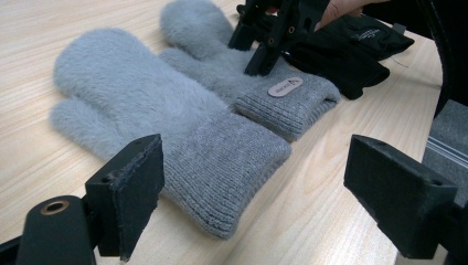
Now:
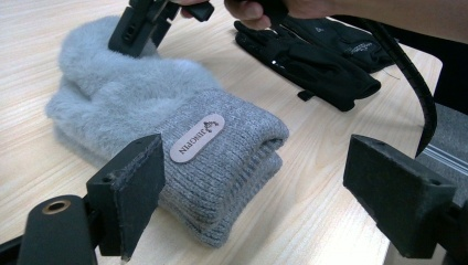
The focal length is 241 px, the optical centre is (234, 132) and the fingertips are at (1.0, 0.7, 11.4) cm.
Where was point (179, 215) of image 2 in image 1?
[185, 206]
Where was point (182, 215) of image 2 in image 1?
[188, 208]
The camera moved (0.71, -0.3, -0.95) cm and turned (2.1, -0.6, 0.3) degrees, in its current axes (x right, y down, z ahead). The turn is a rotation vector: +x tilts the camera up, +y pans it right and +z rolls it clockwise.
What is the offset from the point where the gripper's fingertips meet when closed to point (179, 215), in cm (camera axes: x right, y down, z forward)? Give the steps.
Match in image 1: (185, 206)
Lens distortion: small
Corrected for the turn = (185, 206) rotated by (-2.1, 0.6, -0.3) degrees = (187, 216)
Shift in x = 187 − 179 = 8 px, too small to triangulate
Depth by eye ≈ 14.6 cm
Right of the camera = (x − centre x) × depth ÷ focal length = (179 − 234) × 14.6 ÷ 241 = -3.3 cm
Down from the camera = (y − centre y) × depth ÷ focal length = (215 − 132) × 14.6 ÷ 241 = 5.0 cm
From the fingertips = (right, down, depth) − fingertips = (-3.3, 5.0, 14.6) − (1.0, 0.7, 11.4) = (-4.3, 4.3, 3.2) cm
Would the fingertips close on that exact spot? no
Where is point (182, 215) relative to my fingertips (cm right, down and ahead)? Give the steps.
Match in image 1: (188, 208)
Lens distortion: small
Corrected for the turn = (188, 208) rotated by (-2.1, 0.6, -0.3) degrees = (190, 218)
Shift in x = 190 − 182 = 8 px, too small to triangulate
Depth by eye ≈ 14.3 cm
Right of the camera = (x − centre x) × depth ÷ focal length = (182 − 234) × 14.3 ÷ 241 = -3.1 cm
Down from the camera = (y − centre y) × depth ÷ focal length = (215 − 132) × 14.3 ÷ 241 = 4.9 cm
From the fingertips = (right, down, depth) − fingertips = (-3.1, 4.9, 14.3) − (1.0, 0.7, 11.4) = (-4.1, 4.2, 2.9) cm
Would the fingertips close on that exact spot? no
